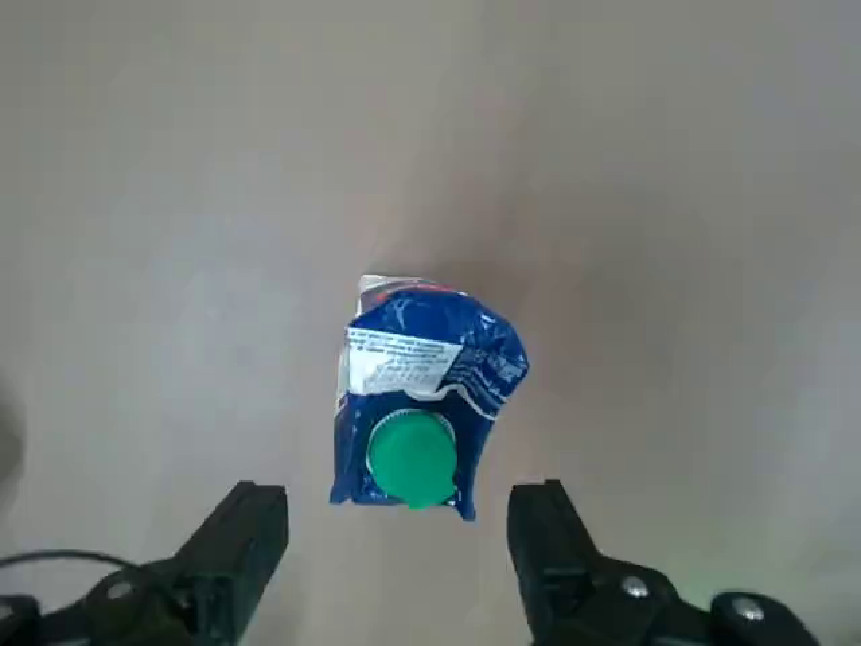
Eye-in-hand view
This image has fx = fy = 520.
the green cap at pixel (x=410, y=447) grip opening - 1.3 in
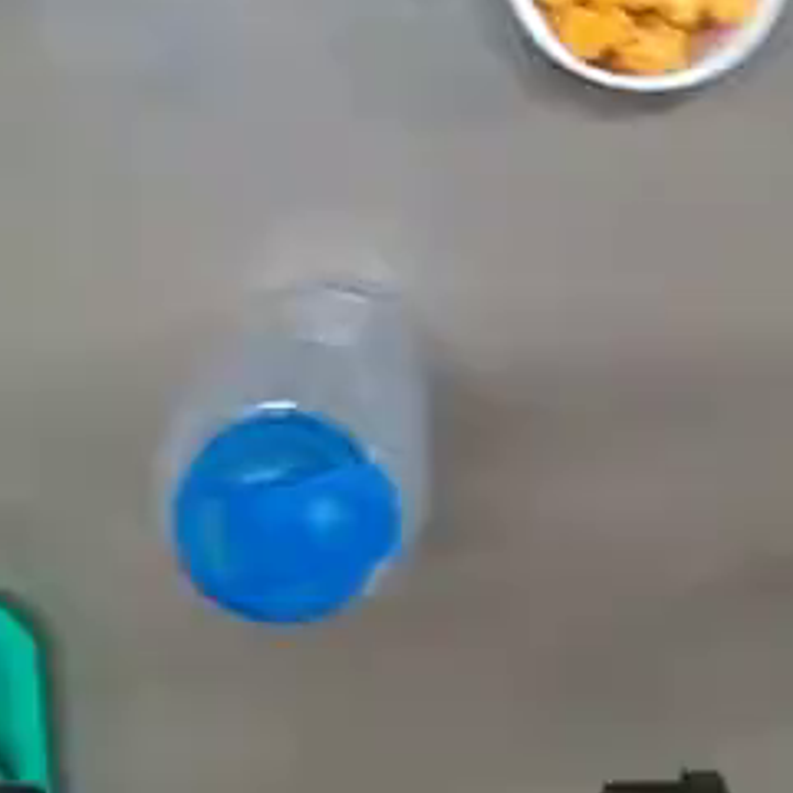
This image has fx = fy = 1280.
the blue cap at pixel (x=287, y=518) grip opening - 2.4 in
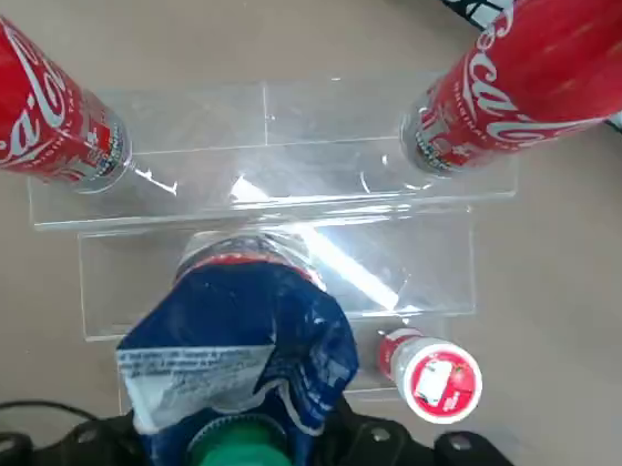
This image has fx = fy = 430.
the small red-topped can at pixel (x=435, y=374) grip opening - 2.0 in
